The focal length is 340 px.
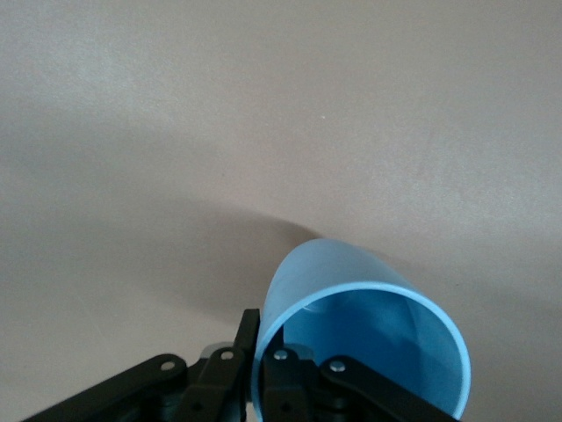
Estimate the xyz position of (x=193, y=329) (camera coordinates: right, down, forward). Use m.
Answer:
(-0.064, 0.081, 0.240)

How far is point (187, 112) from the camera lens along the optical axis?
0.219 m

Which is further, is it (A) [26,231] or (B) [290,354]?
(A) [26,231]

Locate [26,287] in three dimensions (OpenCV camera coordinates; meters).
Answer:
(-0.180, 0.051, 0.236)

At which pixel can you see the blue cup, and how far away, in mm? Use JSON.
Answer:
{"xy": [360, 338], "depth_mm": 188}

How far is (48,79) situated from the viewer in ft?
0.710

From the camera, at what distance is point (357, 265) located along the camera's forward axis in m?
0.150

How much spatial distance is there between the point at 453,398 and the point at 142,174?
8.20 inches

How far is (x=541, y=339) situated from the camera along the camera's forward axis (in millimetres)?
239

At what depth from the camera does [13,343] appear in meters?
0.242

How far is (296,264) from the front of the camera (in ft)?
0.582

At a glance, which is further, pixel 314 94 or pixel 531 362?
pixel 531 362

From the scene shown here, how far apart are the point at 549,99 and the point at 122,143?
0.278 metres

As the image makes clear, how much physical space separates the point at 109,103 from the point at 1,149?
0.260 ft

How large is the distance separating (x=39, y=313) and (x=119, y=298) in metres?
0.059

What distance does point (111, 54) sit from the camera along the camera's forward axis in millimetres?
214

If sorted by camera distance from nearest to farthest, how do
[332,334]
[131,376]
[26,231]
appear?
[131,376]
[332,334]
[26,231]

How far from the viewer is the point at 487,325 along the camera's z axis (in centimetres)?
23.8
